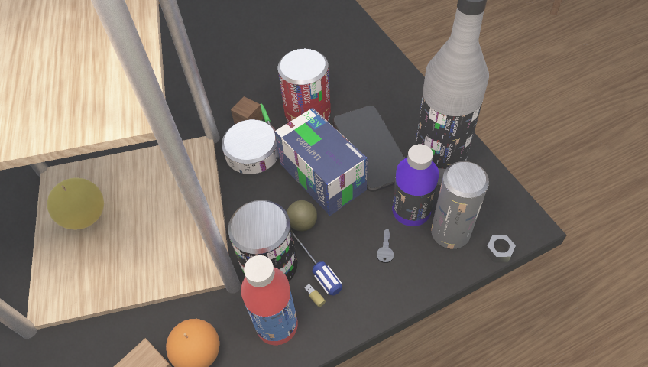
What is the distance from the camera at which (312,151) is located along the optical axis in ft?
2.46

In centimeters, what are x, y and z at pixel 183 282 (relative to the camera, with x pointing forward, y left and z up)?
(72.5, 18.4, -13.0)

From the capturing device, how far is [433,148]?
0.74 m

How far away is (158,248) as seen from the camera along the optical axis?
75.5 cm

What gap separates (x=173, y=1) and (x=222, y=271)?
0.33 meters

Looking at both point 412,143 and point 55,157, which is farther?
point 412,143

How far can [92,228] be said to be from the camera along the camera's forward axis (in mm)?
779

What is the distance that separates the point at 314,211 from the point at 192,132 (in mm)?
267

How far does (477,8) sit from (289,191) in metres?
0.37

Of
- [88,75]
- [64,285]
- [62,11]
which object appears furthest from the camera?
[64,285]

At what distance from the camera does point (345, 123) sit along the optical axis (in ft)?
2.85

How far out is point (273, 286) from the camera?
1.898ft

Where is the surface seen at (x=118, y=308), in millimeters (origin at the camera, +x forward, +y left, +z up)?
(710, 264, -161)

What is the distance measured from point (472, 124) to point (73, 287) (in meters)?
0.56

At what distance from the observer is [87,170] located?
2.752 ft

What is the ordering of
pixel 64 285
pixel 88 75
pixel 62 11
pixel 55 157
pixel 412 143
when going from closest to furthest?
pixel 55 157
pixel 88 75
pixel 62 11
pixel 64 285
pixel 412 143

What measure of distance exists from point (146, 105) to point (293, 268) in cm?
34.7

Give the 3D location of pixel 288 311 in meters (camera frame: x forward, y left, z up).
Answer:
(0.626, 0.040, -0.145)

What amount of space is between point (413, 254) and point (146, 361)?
0.36 meters

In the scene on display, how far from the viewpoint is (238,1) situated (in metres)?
1.07

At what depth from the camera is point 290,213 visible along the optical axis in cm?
74.6

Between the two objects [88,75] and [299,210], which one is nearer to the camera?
[88,75]
